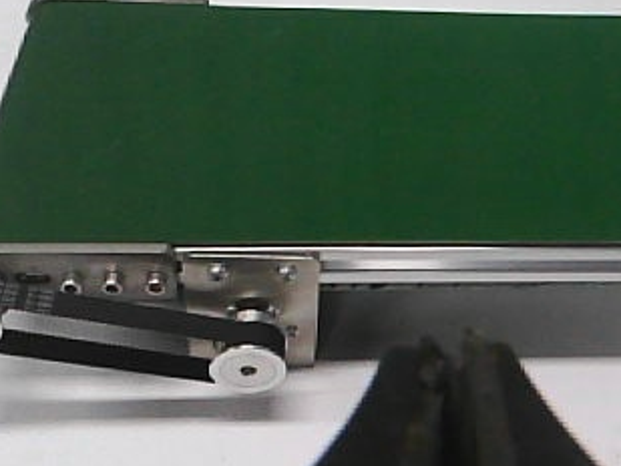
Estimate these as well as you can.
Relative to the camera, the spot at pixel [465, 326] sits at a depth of 426 millimetres.
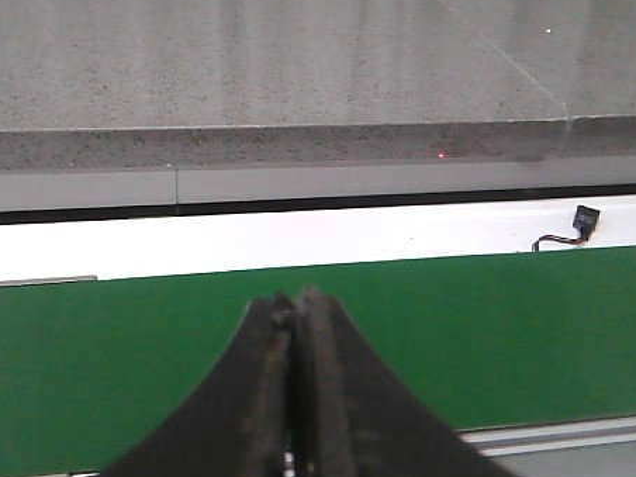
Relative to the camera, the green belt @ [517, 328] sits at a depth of 452 millimetres.
